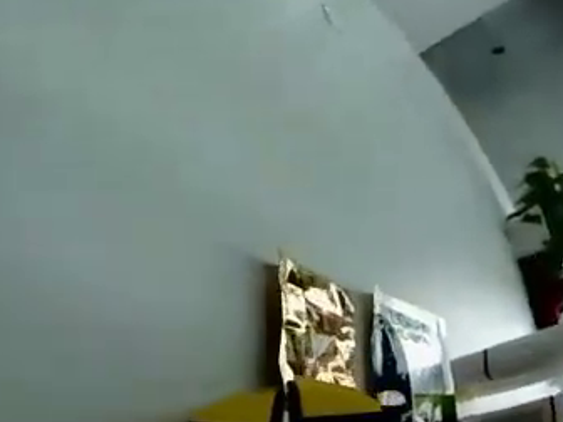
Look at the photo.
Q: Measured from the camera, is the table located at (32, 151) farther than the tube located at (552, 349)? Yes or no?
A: No.
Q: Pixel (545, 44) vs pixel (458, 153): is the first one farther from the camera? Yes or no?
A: Yes.
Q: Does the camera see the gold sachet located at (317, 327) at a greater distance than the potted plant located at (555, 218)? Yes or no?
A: No.
